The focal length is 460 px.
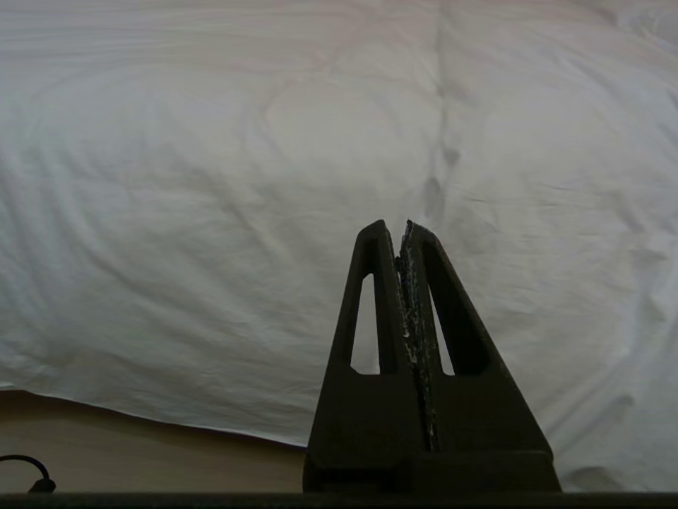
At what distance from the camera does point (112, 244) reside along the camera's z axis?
0.557 meters

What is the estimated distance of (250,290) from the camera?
0.545 m

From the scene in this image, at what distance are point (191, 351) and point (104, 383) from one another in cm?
15.6

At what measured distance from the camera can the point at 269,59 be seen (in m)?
0.757

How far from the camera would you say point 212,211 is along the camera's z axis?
534mm

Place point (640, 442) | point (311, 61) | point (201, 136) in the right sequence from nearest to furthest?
point (640, 442)
point (201, 136)
point (311, 61)

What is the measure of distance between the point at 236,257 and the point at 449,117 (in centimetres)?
28.6

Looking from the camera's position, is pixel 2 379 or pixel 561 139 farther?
pixel 2 379

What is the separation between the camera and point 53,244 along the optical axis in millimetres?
573

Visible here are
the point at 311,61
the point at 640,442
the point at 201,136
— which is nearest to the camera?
the point at 640,442

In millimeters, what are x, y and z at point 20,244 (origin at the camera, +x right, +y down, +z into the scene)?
(-396, -13, 588)

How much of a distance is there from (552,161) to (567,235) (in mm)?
71

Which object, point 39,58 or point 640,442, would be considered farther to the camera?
point 39,58

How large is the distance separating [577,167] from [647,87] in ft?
0.479

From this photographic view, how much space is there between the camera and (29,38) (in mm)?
837

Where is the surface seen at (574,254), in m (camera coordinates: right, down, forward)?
(0.215, 0.000, 0.405)

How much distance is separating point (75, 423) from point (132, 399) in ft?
0.952

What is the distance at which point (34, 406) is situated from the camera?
34.49 inches

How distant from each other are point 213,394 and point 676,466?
52.3 centimetres

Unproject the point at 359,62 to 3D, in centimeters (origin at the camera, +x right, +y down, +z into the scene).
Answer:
(3.2, -30.9, 73.4)

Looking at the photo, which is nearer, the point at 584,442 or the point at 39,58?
the point at 584,442

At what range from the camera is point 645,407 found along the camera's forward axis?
39.3 cm

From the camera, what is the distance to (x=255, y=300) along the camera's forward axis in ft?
1.795
